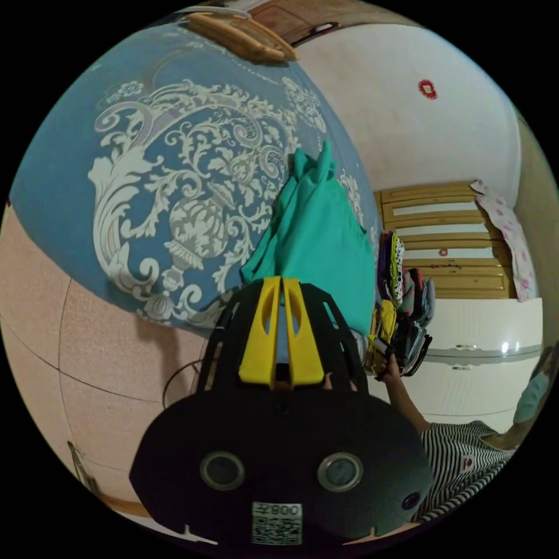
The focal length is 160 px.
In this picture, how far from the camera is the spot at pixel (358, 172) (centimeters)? around 76.0 centimeters
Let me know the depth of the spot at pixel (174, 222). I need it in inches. around 6.4 inches
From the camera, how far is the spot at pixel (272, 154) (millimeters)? around 284 millimeters
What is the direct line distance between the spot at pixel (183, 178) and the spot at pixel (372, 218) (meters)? around 1.134 meters
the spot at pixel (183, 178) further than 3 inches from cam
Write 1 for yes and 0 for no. 1
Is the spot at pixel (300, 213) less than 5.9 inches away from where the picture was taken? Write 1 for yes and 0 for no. 0
